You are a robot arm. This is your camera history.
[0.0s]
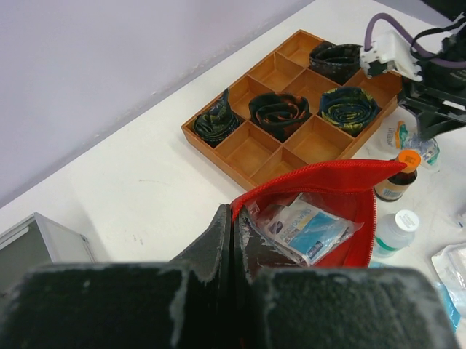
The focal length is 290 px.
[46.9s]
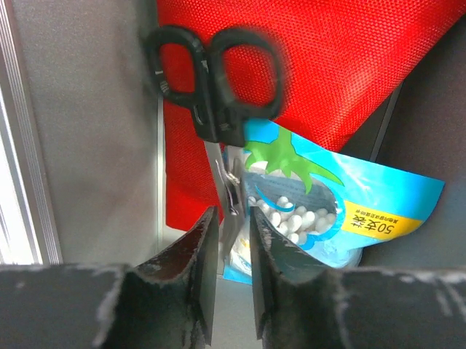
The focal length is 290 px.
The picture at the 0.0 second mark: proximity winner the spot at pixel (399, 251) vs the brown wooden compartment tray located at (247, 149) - The spot at pixel (399, 251).
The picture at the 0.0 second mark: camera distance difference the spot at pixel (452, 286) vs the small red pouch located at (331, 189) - 0.183 m.
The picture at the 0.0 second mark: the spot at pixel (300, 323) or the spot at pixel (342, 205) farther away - The spot at pixel (342, 205).
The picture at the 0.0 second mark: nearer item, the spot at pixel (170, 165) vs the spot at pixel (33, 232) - The spot at pixel (33, 232).
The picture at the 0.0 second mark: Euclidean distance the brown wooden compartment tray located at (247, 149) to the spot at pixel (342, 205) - 0.335 m.
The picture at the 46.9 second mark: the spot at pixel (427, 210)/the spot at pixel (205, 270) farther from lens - The spot at pixel (427, 210).
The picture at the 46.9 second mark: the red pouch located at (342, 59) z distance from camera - 0.110 m.
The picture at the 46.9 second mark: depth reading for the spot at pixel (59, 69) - 0.098 m.
